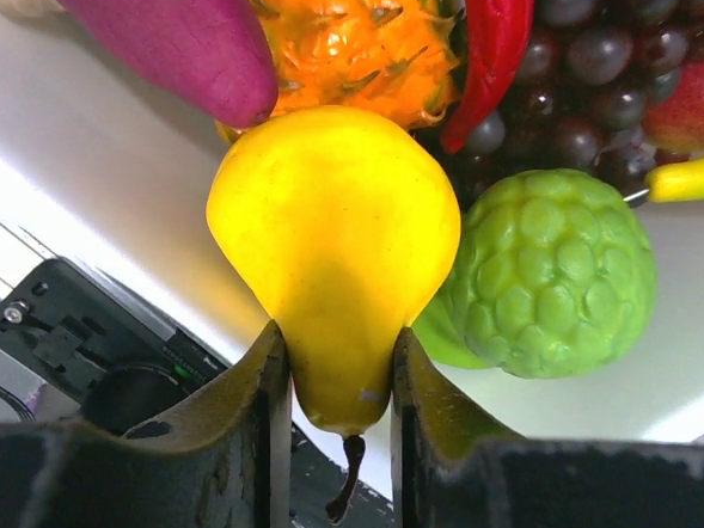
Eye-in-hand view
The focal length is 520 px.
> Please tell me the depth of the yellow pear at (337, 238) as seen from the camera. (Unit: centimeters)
Close to 12.3 cm.
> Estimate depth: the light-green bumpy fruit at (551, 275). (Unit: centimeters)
Maybe 15.3 cm.
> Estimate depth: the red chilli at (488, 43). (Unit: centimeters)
That's 15.5 cm.
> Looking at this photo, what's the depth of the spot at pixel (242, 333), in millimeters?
Maybe 155 mm.
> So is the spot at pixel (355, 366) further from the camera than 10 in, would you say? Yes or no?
no
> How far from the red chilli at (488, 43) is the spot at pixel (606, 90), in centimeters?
Roughly 5.0 cm in a straight line.
